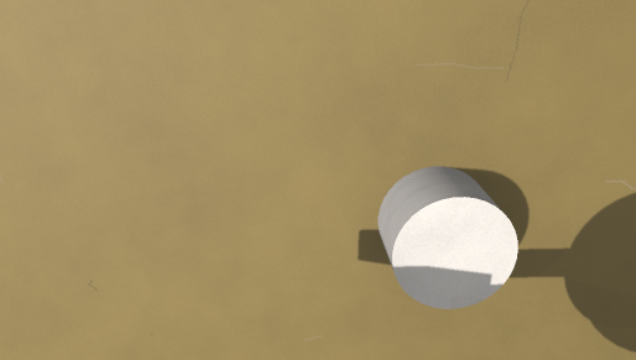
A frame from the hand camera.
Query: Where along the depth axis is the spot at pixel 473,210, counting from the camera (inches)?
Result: 8.9 inches
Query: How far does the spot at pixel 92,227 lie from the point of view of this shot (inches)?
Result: 10.0 inches
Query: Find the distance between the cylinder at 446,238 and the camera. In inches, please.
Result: 9.0 inches
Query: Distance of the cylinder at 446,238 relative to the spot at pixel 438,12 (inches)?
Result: 3.2 inches
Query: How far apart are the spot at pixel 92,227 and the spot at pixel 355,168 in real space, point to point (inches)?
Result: 4.3 inches
